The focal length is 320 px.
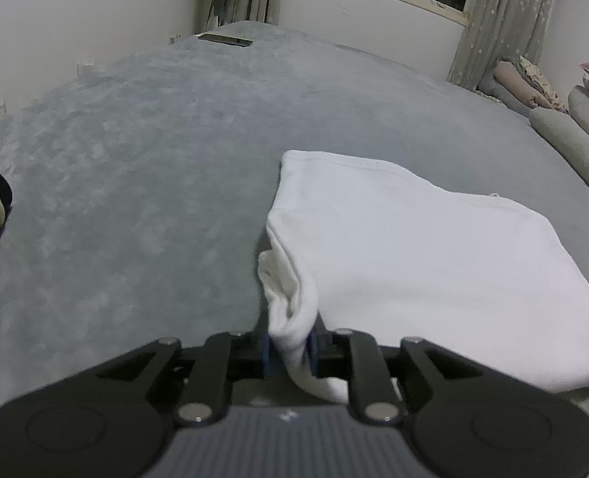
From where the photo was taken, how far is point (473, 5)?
5.452 feet

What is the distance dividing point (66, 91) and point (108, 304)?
405 mm

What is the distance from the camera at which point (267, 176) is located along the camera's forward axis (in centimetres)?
27.9

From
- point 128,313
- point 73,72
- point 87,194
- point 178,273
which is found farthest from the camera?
point 73,72

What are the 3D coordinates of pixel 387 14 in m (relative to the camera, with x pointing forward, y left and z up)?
(1.920, -0.732, 1.754)

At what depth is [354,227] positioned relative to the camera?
0.719 feet

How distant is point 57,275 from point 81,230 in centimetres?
4.2

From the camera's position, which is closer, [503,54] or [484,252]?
[484,252]

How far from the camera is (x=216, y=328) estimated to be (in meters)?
0.159

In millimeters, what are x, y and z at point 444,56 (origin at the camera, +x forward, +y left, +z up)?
(2057, -1228, 1494)

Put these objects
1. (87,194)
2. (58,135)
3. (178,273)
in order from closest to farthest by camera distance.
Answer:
(178,273) → (87,194) → (58,135)

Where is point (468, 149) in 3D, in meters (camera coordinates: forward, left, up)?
(0.492, -0.314, 0.162)

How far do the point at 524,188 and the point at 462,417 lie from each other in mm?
545

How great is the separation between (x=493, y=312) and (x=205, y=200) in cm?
22.5

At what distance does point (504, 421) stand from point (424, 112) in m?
0.676

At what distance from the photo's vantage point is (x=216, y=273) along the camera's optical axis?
18.7cm

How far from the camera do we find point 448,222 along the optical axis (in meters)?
0.250

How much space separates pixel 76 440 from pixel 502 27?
2912 mm

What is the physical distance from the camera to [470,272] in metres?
0.204

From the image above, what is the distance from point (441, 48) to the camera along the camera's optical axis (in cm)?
201.2

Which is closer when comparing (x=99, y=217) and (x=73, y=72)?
(x=99, y=217)

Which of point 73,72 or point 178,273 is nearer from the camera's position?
point 178,273

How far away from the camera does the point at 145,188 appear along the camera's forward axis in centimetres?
23.2
